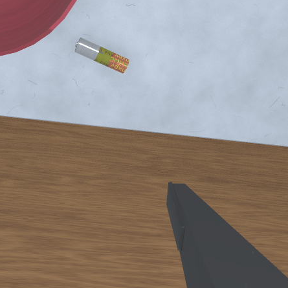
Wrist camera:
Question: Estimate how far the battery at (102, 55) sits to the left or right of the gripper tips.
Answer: 1.0 cm to the right

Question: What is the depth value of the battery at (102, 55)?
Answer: approximately 31.8 cm

